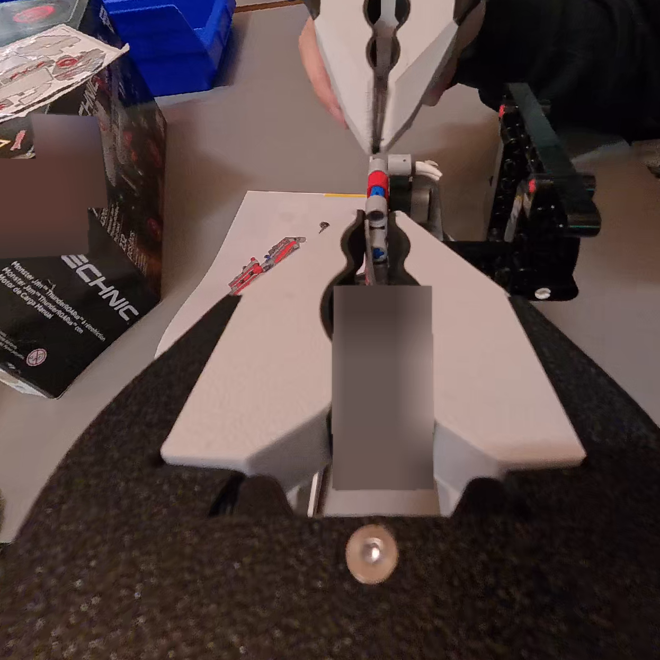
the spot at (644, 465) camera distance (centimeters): 6.3
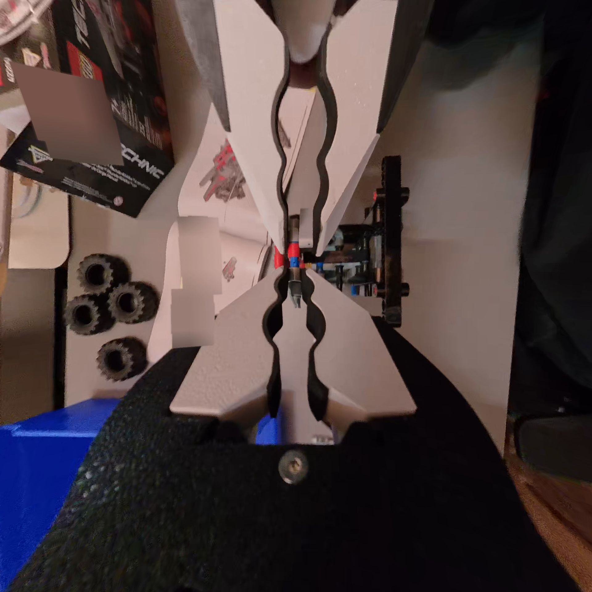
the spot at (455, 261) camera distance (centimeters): 28.8
